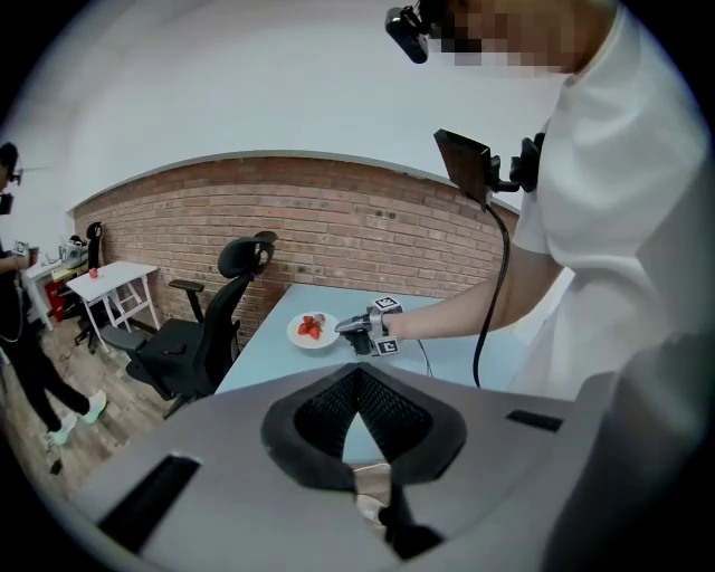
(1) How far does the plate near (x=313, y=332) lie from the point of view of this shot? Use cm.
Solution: ~53.5 cm
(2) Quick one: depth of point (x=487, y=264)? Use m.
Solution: ~0.969 m
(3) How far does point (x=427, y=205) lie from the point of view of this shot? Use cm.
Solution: ~82.6 cm
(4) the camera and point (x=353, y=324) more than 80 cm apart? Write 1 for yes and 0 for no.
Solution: 0
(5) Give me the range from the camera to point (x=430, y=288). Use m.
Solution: ~1.003 m
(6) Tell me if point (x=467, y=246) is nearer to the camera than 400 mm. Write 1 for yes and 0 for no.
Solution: 0
